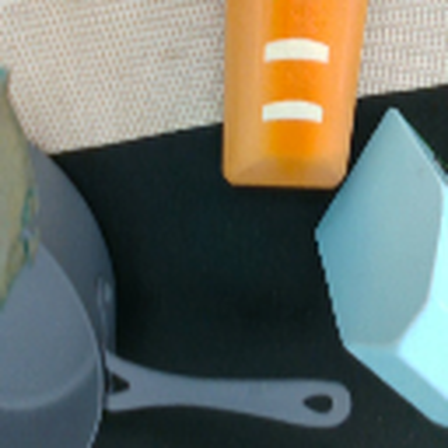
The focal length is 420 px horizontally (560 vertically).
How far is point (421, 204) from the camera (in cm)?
13.9
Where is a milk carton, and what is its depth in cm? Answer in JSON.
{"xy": [393, 264], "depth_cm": 14.1}
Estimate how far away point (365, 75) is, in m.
0.165
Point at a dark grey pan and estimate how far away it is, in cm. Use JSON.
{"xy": [43, 341], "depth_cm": 19.7}
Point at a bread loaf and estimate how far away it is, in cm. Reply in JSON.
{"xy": [295, 89], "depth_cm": 14.5}
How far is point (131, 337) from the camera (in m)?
0.205
